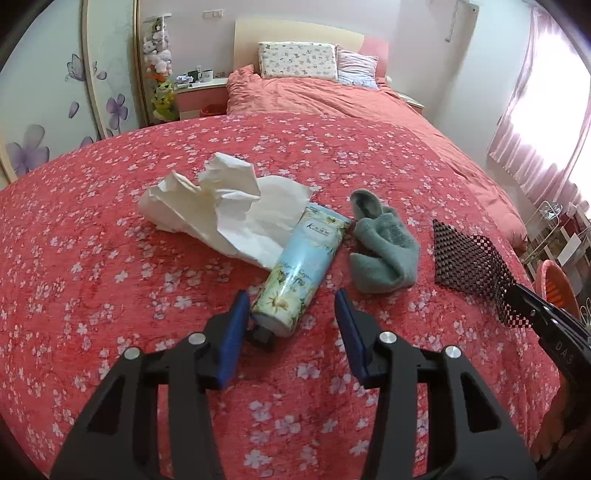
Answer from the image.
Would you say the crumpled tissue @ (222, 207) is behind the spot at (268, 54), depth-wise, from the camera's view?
no
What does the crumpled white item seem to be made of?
It seems to be made of thin paper, like a tissue or paper towel.
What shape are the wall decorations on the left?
Flowers and butterflies
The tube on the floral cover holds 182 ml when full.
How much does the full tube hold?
182 ml
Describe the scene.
A bedroom is seen from a gripper's camera, with a few small items lying on a red floral cover in the foreground. Behind it is a bed with pillows, next to a bright curtained window. Dark gripper jaws reach in from the bottom and right edges.
